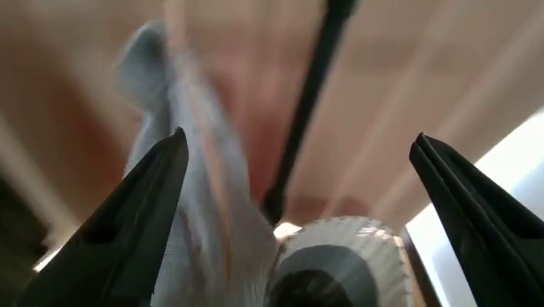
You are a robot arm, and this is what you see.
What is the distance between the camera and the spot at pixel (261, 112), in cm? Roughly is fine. 67 cm
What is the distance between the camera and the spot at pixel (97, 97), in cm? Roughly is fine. 55 cm
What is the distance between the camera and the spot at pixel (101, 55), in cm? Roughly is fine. 48 cm
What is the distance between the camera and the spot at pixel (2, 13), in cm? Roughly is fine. 41 cm
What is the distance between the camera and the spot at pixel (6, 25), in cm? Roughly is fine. 42 cm
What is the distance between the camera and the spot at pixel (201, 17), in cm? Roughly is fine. 47 cm
